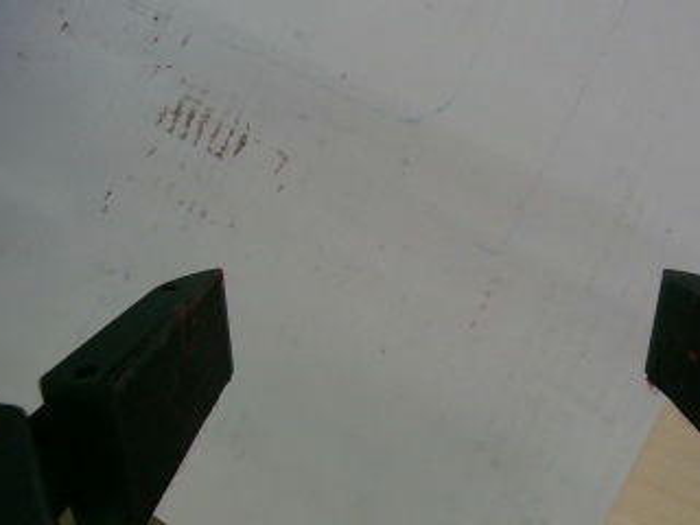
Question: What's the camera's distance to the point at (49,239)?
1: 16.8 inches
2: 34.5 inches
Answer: 1: 16.8 inches

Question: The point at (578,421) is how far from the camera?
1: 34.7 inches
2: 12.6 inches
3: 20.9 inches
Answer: 2: 12.6 inches

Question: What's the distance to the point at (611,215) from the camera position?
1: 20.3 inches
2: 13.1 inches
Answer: 2: 13.1 inches

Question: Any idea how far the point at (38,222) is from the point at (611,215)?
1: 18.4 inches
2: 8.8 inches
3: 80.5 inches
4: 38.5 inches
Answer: 1: 18.4 inches

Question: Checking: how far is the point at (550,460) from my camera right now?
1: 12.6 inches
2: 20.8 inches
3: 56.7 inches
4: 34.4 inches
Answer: 1: 12.6 inches

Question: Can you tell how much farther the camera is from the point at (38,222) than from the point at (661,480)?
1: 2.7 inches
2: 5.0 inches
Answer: 2: 5.0 inches

